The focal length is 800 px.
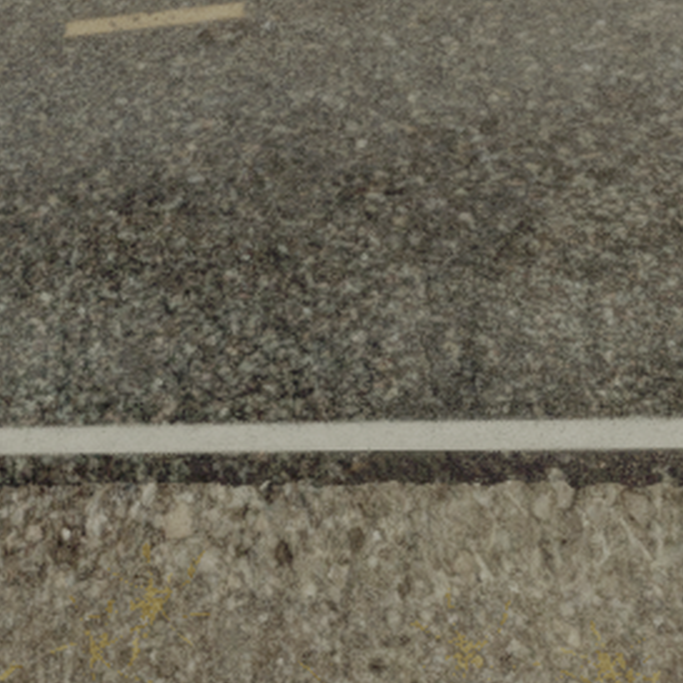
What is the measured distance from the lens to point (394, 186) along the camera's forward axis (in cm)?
553

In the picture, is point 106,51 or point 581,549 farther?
point 106,51

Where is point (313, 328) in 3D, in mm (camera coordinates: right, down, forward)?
(-211, -88, 5084)

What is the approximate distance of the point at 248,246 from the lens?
534 centimetres

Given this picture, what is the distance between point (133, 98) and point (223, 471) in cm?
305

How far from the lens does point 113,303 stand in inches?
203

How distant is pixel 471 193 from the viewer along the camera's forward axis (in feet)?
18.0

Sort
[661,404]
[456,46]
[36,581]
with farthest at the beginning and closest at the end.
[456,46] > [661,404] > [36,581]

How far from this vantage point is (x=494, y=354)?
5.01m

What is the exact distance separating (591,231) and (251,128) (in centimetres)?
238

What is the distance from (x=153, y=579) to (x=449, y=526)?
5.54 feet

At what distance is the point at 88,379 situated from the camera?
4.94 m

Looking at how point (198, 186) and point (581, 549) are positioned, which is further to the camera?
point (198, 186)

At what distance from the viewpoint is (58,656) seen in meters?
4.35

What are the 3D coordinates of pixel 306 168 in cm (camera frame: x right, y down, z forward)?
(-28, -122, 561)

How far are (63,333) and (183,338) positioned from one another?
2.70 feet

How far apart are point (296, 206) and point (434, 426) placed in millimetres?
1754

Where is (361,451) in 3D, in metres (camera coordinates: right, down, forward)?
(0.07, 0.63, 4.78)

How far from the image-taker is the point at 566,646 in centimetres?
446

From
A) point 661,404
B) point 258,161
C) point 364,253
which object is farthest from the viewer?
point 258,161

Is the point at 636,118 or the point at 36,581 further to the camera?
the point at 636,118

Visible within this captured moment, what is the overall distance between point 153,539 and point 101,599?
1.47ft

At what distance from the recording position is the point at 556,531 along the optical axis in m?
4.70
